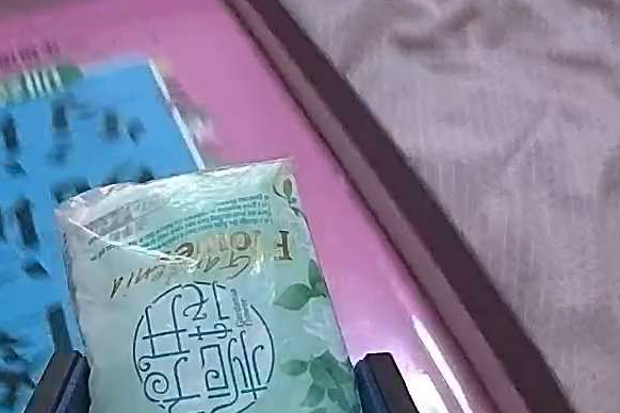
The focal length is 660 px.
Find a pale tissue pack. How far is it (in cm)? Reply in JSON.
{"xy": [225, 401], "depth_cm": 10.5}
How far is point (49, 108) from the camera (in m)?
0.262
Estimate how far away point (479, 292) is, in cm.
17.1
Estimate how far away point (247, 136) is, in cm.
24.9
